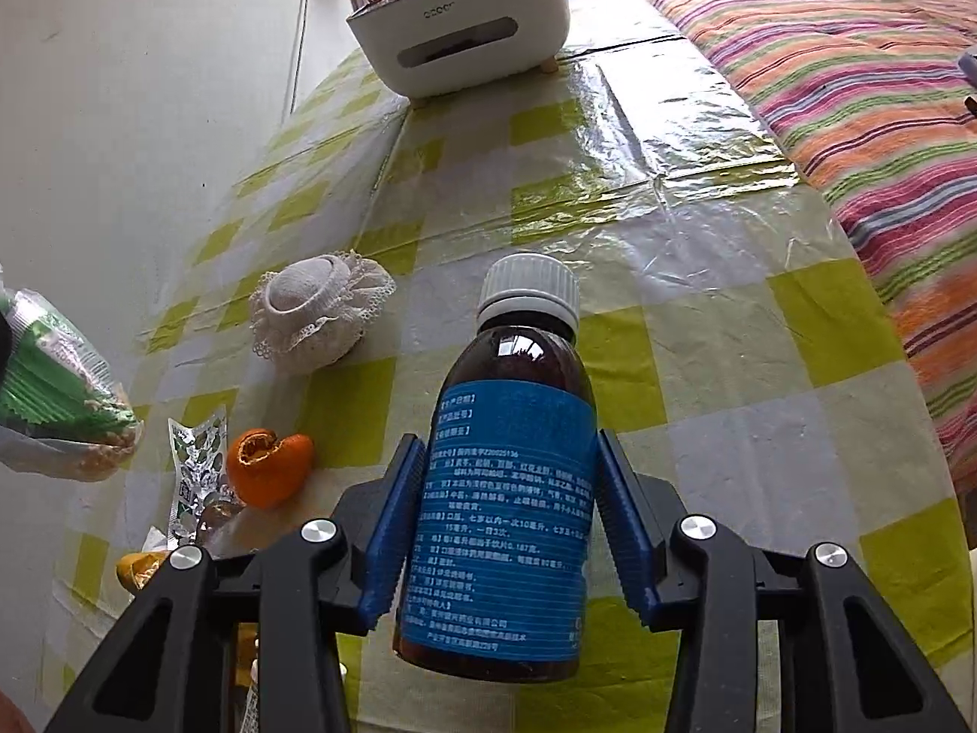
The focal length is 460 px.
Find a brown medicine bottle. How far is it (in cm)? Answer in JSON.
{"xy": [516, 401], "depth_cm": 10.1}
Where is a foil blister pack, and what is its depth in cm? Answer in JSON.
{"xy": [197, 477], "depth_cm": 19.6}
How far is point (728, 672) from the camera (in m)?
0.043
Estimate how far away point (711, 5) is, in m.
0.418
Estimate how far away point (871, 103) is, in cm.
21.8
